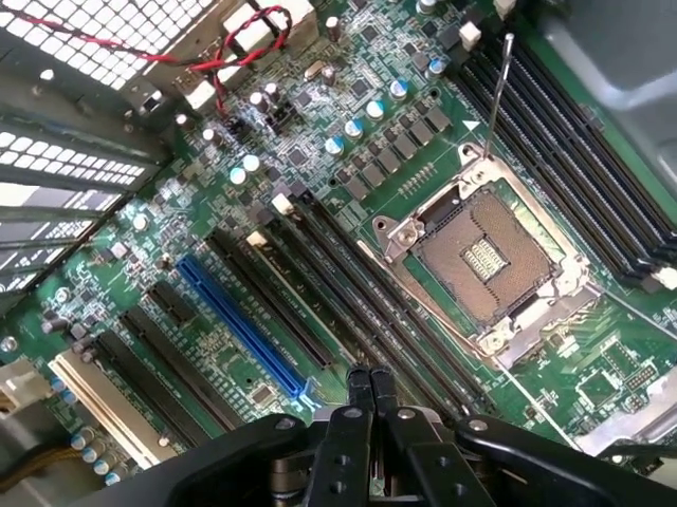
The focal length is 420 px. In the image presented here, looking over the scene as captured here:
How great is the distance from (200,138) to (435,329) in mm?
154

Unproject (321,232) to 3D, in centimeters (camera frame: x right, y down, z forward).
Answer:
(-0.9, -1.3, 21.1)

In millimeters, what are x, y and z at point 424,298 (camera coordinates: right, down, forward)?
(44, 20, 212)

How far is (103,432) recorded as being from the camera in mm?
224

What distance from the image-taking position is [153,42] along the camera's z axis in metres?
0.162

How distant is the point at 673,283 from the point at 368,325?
14.3cm

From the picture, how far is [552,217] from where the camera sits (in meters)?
0.208

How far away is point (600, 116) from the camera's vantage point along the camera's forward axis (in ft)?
0.661

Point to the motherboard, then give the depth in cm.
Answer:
[160, 264], 21.2 cm

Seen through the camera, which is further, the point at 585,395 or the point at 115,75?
the point at 585,395

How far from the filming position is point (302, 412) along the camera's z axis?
0.725 ft

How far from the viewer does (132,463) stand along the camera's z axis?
0.226 meters

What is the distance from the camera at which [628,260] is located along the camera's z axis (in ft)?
0.672

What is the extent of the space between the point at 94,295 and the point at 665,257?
28.7 cm

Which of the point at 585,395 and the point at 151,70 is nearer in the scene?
the point at 151,70

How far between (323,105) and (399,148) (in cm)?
4.4

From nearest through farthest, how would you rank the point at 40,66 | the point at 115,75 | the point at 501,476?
the point at 501,476, the point at 40,66, the point at 115,75

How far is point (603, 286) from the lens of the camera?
0.682 feet
